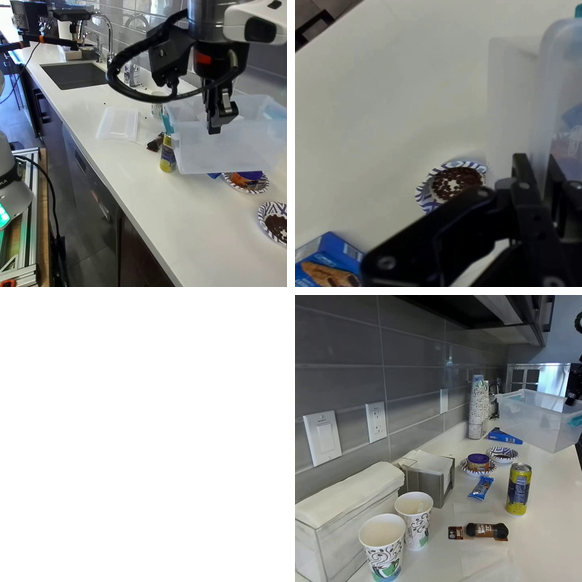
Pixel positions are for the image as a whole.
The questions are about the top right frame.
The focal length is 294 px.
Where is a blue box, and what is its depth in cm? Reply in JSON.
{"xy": [319, 265], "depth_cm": 55.7}
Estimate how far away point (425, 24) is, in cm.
39.1
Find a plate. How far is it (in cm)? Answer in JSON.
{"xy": [423, 195], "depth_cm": 52.6}
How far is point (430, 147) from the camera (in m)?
0.500
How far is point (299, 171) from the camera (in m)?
0.484
